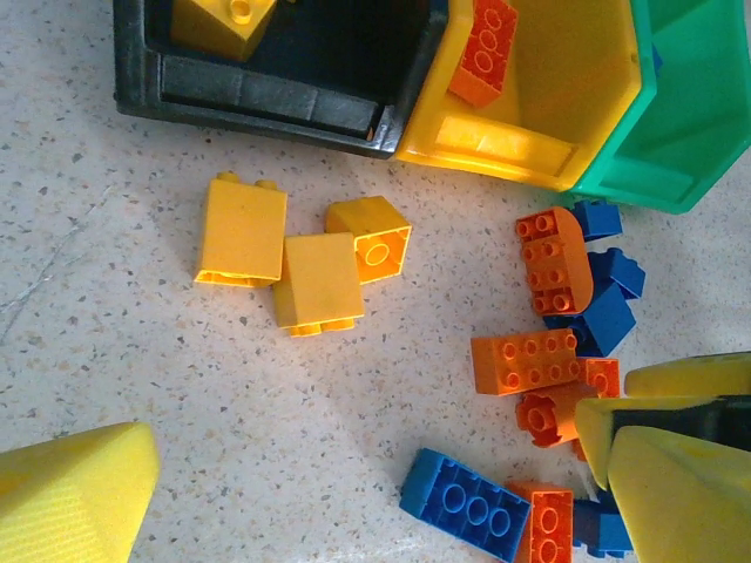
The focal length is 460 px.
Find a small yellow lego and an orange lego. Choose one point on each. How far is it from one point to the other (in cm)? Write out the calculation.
Small yellow lego: at (379, 228), depth ≈ 21.4 cm
Orange lego: at (518, 363), depth ≈ 25.4 cm
Gap in the image plane ≈ 10.5 cm
Depth gap = 25.4 - 21.4 = 4.0 cm
Straight-line distance = √(gap in the image plane² + depth gap²) = √(10.5² + 4.0²) = 11.2 cm
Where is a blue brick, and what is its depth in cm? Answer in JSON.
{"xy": [444, 493], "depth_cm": 21.9}
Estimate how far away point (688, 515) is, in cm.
7.2
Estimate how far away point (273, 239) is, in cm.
18.9
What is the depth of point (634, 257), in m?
0.34
